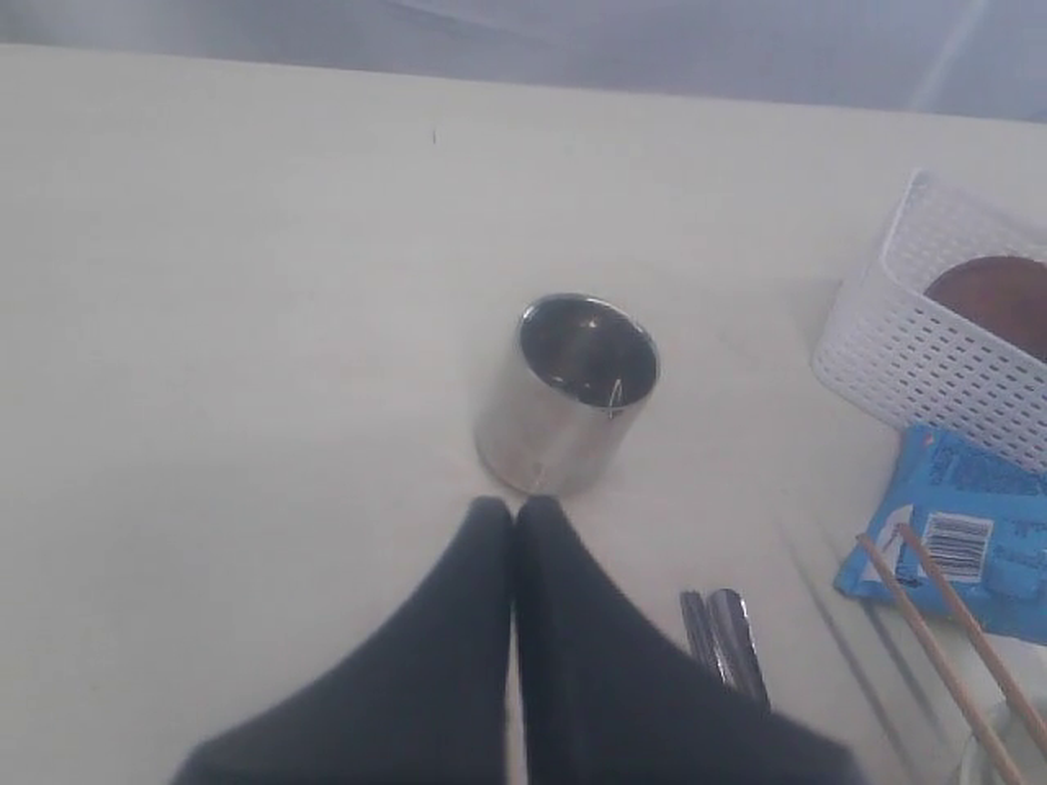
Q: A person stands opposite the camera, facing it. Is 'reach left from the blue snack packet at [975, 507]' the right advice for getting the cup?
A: No
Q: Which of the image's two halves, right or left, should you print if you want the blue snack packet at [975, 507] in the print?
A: Right
